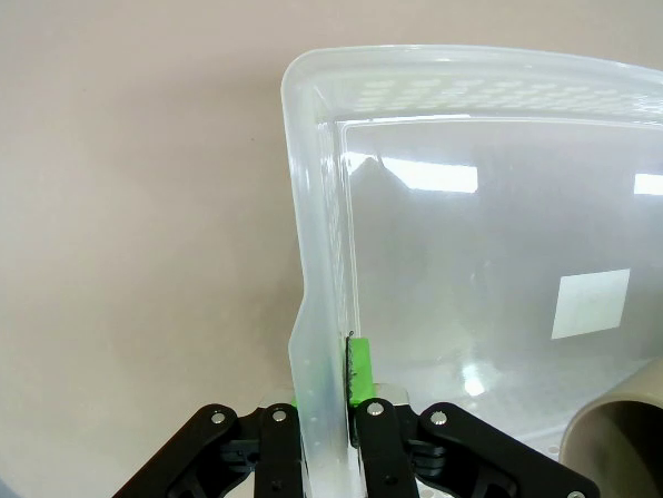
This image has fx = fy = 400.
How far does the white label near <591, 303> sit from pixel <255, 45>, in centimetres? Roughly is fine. 22 cm
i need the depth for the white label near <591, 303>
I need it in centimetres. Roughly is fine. 19 cm
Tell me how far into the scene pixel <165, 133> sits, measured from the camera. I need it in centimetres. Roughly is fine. 18 cm
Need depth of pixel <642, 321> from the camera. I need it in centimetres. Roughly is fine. 20 cm
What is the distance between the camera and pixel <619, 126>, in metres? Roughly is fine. 0.17 m
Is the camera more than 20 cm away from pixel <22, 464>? yes
